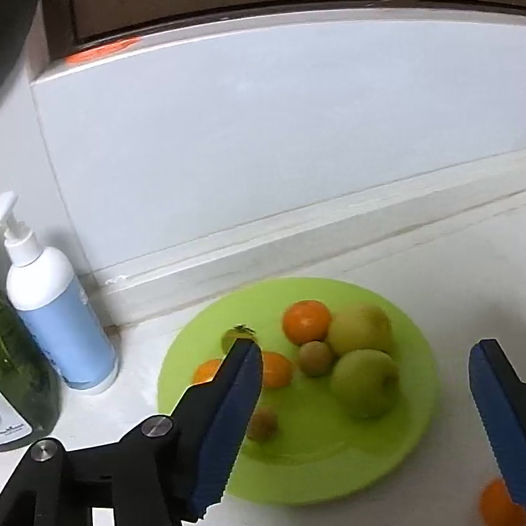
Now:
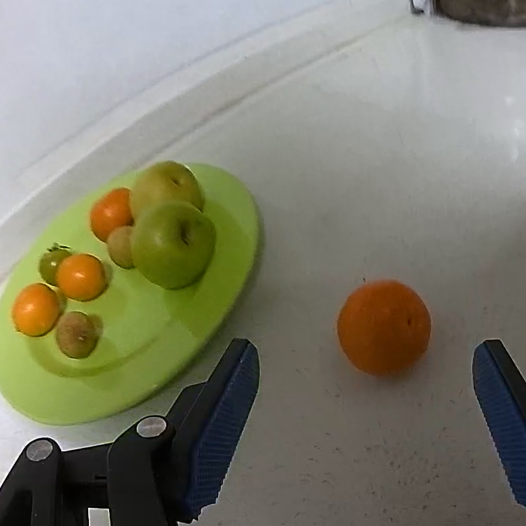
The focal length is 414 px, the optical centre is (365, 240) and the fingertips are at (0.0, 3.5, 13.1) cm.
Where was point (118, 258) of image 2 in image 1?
[306, 366]
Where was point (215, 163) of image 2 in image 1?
[392, 294]
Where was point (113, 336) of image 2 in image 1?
[287, 431]
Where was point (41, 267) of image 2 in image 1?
[223, 339]
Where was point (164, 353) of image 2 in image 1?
[336, 471]
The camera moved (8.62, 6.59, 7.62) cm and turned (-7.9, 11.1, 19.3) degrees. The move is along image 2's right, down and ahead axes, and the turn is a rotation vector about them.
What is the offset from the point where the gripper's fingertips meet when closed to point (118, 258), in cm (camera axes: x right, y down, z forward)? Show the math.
Match in image 1: (306, 366)
Lens distortion: too large to triangulate
Depth ~ 23.5 cm
Right of the camera ~ -16.0 cm
Down from the camera ~ 1.2 cm
Offset = (right, down, depth) - fingertips = (-16.0, 1.2, 23.5) - (0.0, 3.5, 13.1) = (-16.0, -2.3, 10.4) cm
Would the fingertips close on that exact spot? no
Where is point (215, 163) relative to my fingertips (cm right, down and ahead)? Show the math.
Match in image 1: (392, 294)
Lens distortion: too large to triangulate
Depth ~ 33.9 cm
Right of the camera ~ -13.0 cm
Down from the camera ~ -6.6 cm
Offset = (right, down, depth) - fingertips = (-13.0, -6.6, 33.9) - (0.0, 3.5, 13.1) = (-13.0, -10.1, 20.8) cm
Would the fingertips close on that exact spot? no
